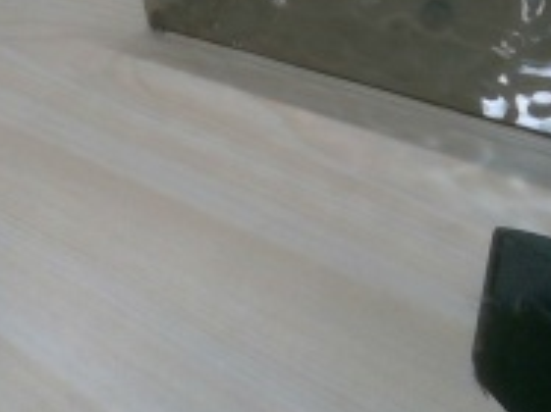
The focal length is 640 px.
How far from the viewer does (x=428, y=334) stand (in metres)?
0.200

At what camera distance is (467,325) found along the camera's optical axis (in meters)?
0.202

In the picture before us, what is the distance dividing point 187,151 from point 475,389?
0.139 meters

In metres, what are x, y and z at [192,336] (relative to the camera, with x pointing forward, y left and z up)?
(0.199, 0.026, -0.041)

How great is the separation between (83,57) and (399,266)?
19.6cm

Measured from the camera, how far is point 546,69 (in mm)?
238

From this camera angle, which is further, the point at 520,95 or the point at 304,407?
the point at 520,95

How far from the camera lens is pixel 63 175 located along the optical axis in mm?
255

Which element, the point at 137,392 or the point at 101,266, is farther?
the point at 101,266

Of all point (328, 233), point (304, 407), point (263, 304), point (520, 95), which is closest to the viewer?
point (304, 407)

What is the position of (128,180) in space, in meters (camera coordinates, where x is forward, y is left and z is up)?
(0.251, 0.059, 0.010)

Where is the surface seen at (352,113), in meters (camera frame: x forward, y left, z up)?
(0.276, -0.031, 0.039)

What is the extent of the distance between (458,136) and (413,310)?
8.7 cm

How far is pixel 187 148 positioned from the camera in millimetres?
264

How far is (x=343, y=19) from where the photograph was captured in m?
0.266

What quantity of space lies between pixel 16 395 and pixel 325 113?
0.546 ft

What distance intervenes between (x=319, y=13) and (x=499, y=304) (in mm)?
195

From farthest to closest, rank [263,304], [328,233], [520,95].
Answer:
1. [520,95]
2. [328,233]
3. [263,304]

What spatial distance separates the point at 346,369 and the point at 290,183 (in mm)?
80

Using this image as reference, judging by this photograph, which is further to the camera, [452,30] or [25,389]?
[452,30]

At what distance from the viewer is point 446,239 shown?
22.6cm

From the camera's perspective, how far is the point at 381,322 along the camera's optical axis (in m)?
0.202

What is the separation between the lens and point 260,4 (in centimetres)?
28.3
